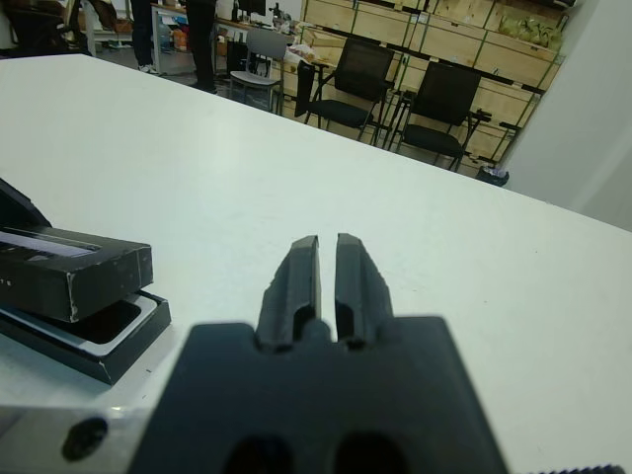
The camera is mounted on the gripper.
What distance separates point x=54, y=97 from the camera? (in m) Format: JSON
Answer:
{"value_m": 0.45}
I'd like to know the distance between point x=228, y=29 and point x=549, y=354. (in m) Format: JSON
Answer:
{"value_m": 3.62}
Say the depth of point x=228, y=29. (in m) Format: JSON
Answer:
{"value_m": 2.83}
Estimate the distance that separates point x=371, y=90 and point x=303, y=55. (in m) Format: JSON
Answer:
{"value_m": 0.64}
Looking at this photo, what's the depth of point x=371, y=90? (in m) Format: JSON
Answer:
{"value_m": 2.32}
